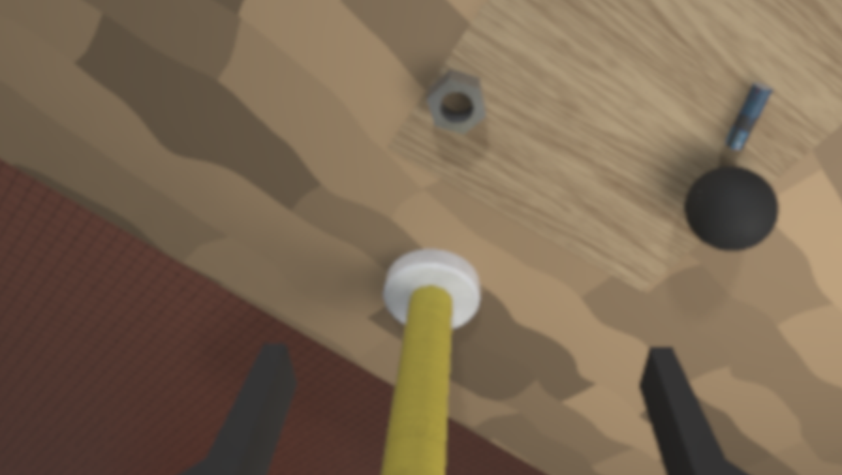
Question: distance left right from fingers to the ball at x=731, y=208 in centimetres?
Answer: 18.8 centimetres to the right

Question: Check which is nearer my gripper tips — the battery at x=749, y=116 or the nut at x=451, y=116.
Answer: The nut

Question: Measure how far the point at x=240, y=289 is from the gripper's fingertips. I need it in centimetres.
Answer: Approximately 44.1 centimetres

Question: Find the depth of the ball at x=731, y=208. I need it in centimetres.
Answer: Approximately 38.1 centimetres

